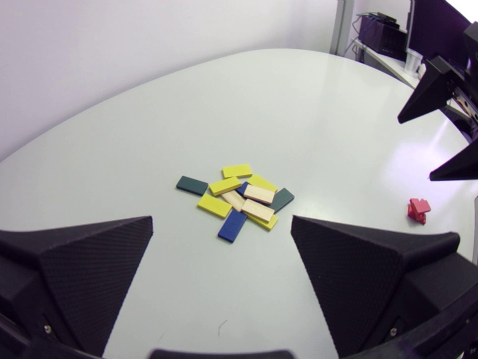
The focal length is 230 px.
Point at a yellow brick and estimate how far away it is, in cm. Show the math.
Location: (211, 203)
Edges: (200, 199), (229, 212)
Apparent size = √((229 - 200)² + (212 - 199)²) = 32 px
Actual size ≈ 4.3 cm
Distance from the camera = focal length · actual size / apparent size = 230 · 4.3 / 32 = 30.9 cm
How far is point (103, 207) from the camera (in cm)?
29.8
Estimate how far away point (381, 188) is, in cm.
31.0
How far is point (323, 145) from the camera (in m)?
0.39
